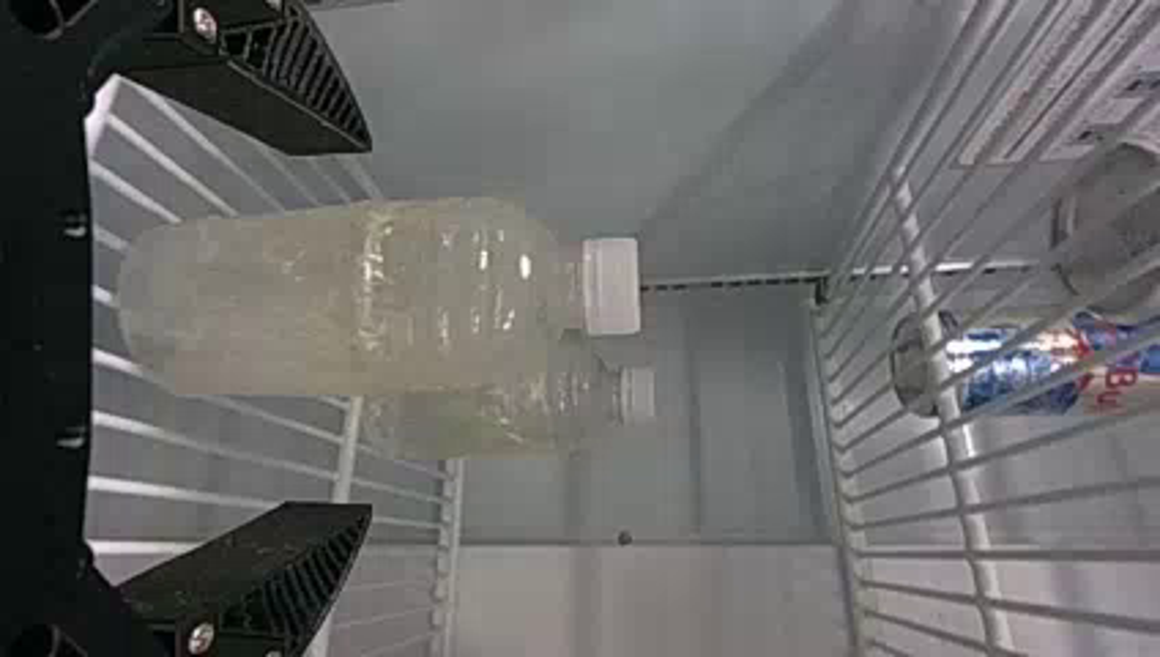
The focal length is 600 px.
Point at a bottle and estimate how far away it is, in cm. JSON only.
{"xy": [373, 297], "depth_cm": 16.3}
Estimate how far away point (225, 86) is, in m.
0.131
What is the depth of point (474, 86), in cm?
26.8
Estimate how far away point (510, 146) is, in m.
0.308
